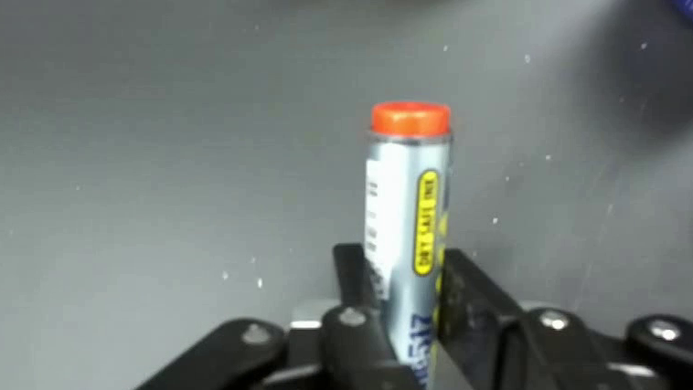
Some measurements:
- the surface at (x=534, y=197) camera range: 23.9 centimeters
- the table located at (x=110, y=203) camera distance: 24.6 centimeters
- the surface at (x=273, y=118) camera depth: 25.0 centimeters
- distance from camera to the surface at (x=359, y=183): 24.3 centimeters
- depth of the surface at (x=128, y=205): 24.6 centimeters
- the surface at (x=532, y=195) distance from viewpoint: 23.9 centimeters
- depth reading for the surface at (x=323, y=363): 12.0 centimeters
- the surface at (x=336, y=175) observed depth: 24.4 centimeters
